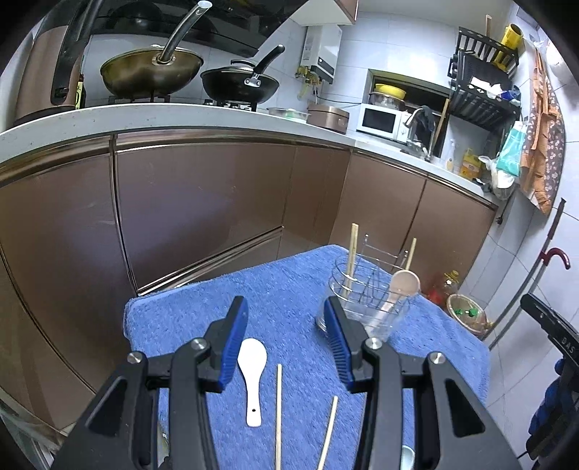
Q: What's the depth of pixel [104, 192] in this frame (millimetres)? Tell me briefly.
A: Roughly 271 mm from the viewpoint.
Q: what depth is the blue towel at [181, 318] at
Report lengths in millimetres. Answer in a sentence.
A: Its depth is about 333 mm.
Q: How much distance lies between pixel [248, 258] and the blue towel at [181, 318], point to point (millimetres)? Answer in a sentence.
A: That's roughly 414 mm.
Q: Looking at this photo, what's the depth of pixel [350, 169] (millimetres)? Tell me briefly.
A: 1197 mm.
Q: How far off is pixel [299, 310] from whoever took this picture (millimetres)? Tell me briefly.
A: 415 mm.
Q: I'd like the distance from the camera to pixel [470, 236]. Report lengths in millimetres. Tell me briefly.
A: Depth: 895 mm.
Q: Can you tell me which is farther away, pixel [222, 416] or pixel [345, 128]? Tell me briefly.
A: Farther: pixel [345, 128]
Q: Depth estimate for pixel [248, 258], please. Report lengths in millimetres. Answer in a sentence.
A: Pixel [248, 258] sits about 736 mm away.
